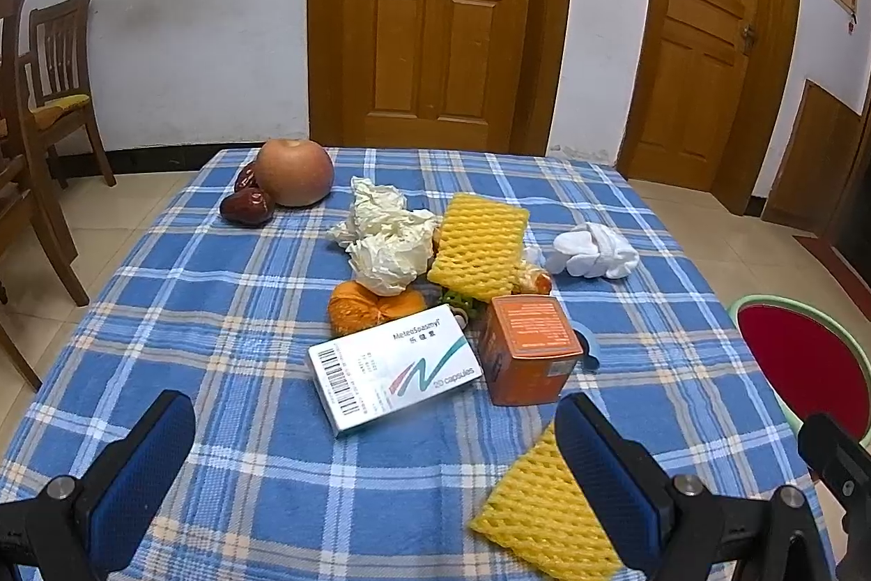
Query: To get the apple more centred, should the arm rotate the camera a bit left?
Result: Yes.
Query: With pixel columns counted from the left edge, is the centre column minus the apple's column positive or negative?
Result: Positive.
